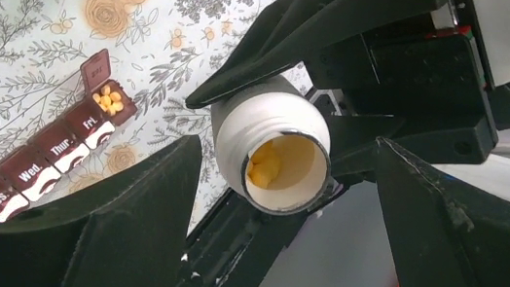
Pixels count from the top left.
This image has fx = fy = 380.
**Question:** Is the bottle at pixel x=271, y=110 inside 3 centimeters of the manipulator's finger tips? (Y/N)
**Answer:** Y

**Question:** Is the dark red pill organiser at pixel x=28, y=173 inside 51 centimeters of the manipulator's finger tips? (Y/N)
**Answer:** Y

